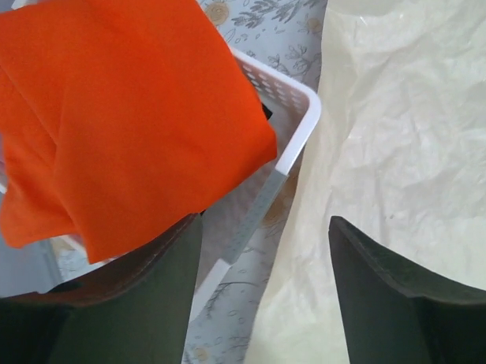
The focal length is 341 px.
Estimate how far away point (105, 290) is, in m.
0.069
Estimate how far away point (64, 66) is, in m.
0.259
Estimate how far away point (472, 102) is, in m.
0.307
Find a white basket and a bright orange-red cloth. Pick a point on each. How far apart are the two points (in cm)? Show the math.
White basket: at (295, 91), depth ≈ 25.9 cm
Bright orange-red cloth: at (116, 104), depth ≈ 25.2 cm
Offset in the image plane ≈ 13.4 cm
Depth offset = 25.9 - 25.2 = 0.7 cm
Distance = √(offset in the image plane² + depth offset²) = √(13.4² + 0.7²) = 13.4 cm
